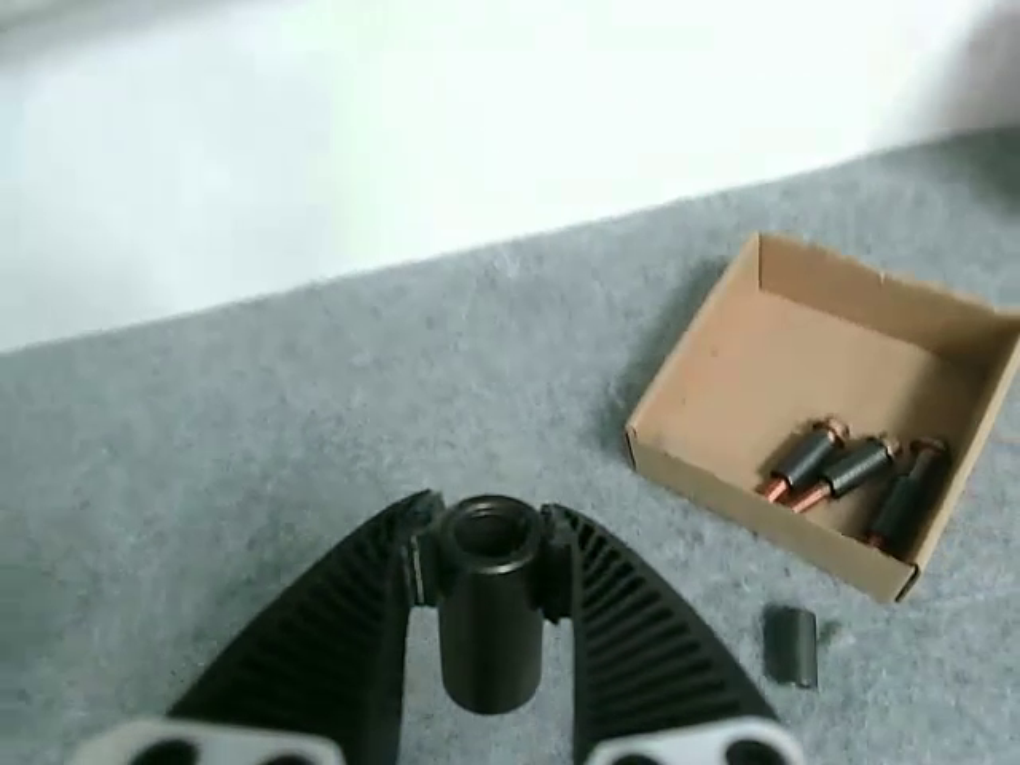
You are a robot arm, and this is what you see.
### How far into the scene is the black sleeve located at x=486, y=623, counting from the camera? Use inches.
4.5in, roughly.

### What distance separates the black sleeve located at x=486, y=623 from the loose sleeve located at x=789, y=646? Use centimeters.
Roughly 27.6cm in a straight line.

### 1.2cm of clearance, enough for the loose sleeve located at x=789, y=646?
no

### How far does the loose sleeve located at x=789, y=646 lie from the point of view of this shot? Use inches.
13.4in, roughly.

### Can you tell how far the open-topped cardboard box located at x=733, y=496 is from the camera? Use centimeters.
Approximately 36.6cm.

